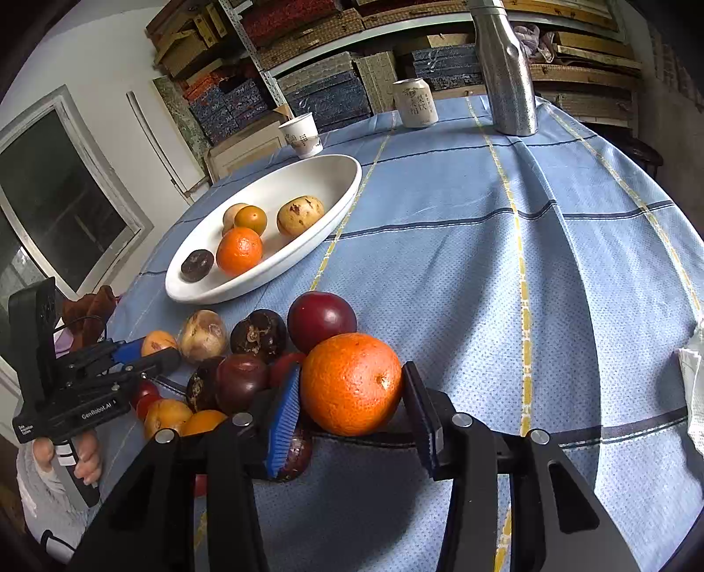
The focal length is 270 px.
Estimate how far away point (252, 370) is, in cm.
13.6
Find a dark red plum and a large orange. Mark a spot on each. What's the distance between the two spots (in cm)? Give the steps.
Dark red plum: pixel (320, 320), depth: about 14.1 cm
Large orange: pixel (351, 383), depth: about 10.0 cm
Offset in the image plane: about 2.7 cm
Depth offset = 14.1 - 10.0 = 4.1 cm
Total distance = sqrt(offset in the image plane^2 + depth offset^2) = sqrt(2.7^2 + 4.1^2) = 4.9 cm
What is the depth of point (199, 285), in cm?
26.4
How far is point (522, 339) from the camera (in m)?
0.12
